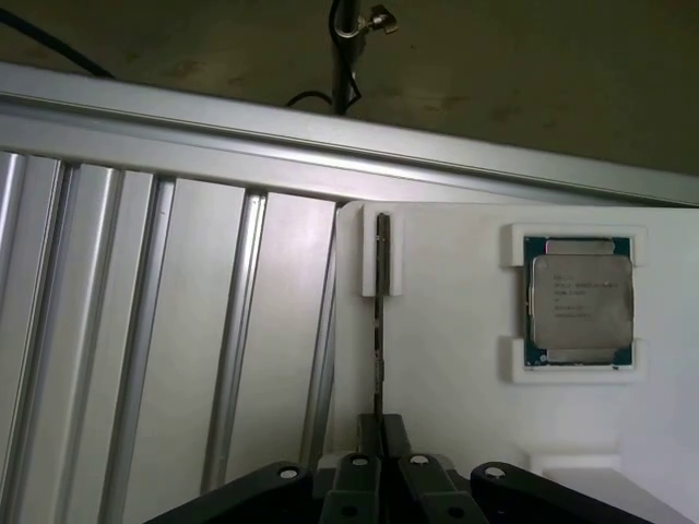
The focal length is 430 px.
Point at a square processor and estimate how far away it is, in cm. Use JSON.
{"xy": [579, 278], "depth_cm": 17.2}
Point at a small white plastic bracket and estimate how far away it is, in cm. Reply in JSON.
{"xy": [372, 210], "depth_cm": 17.4}
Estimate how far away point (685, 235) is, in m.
0.189
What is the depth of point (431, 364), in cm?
17.9
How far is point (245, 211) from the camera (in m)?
0.187
